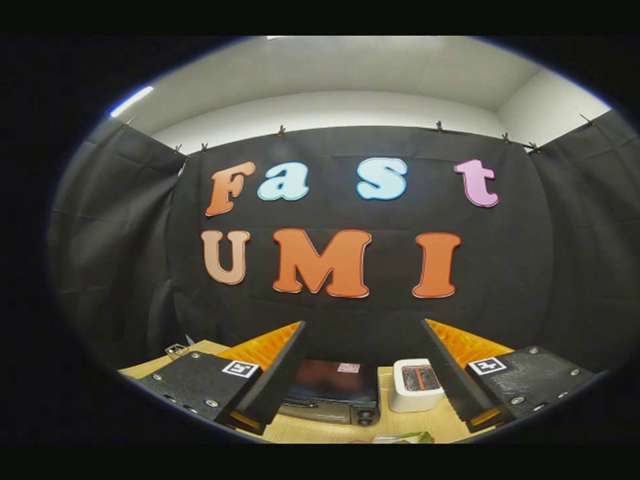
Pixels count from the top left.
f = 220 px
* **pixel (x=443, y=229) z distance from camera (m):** 0.735
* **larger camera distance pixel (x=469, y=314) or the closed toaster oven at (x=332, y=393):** pixel (x=469, y=314)
